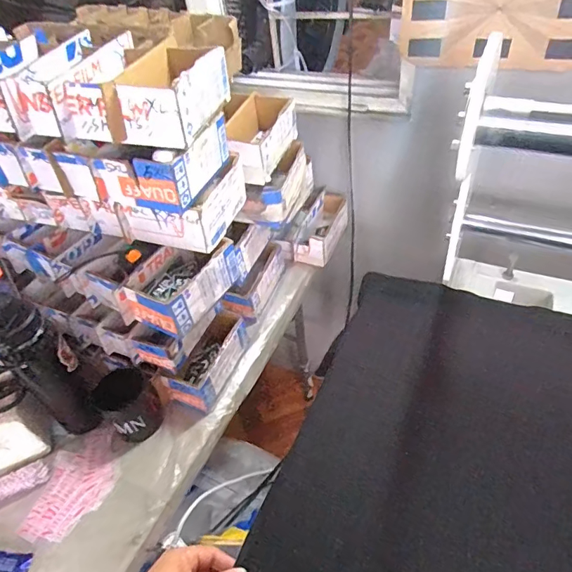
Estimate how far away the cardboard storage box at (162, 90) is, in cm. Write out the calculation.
Opposite edges: (114, 96), (230, 96)
Physical size ≈ 15.7 cm
Size in pixels = 230 - 114 = 116 px
Focal length ≈ 450 px
Distance = focal length · physical size / size in pixels = 450 · 15.7 / 116 = 60.9 cm
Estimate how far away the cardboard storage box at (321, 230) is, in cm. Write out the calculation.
Opposite edges: (345, 197), (302, 264)
Physical size ≈ 17.6 cm
Size in pixels = √((345 - 302)² + (264 - 197)²) = 80 px
Distance = focal length · physical size / size in pixels = 450 · 17.6 / 80 = 99.0 cm
